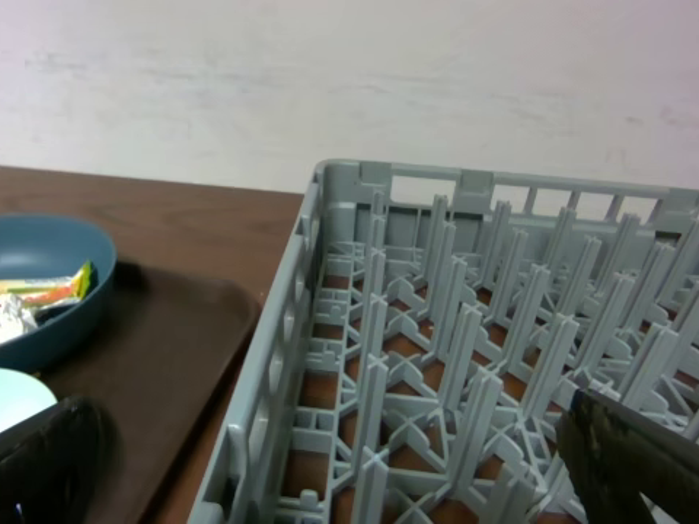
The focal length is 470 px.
the point at 294,418 range from camera = 291 millimeters.
the point at 407,463 vs the point at 158,204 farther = The point at 158,204.
the point at 350,370 distance from lens = 337 millimeters.
true distance the point at 407,463 to the point at 12,125 = 651 millimeters.
depth of the point at 466,57 = 520 millimeters.
